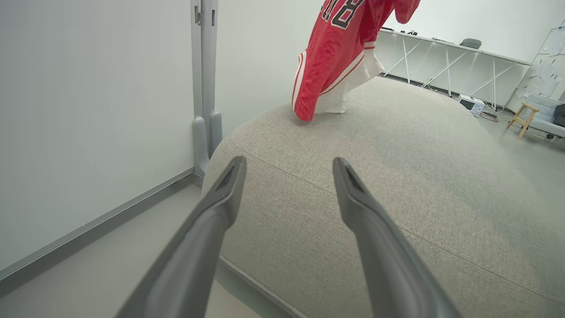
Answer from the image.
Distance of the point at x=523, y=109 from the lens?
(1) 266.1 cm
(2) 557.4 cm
(1)
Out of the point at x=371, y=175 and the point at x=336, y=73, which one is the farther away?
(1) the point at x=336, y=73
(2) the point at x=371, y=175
(1)
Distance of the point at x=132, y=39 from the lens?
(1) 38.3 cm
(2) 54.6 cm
(1)
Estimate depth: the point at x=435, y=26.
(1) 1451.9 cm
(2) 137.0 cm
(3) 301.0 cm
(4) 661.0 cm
(3)
